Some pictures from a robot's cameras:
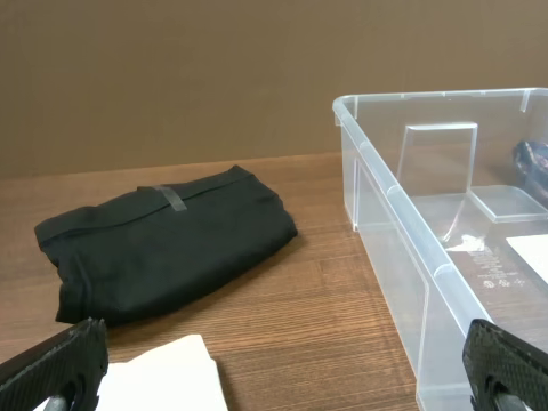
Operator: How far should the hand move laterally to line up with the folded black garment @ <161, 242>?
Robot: Left by 12.4 centimetres.
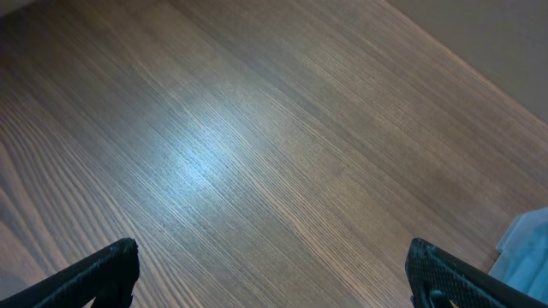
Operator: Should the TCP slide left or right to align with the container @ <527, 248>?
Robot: Right.
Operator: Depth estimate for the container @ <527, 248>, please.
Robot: 30.7 centimetres.
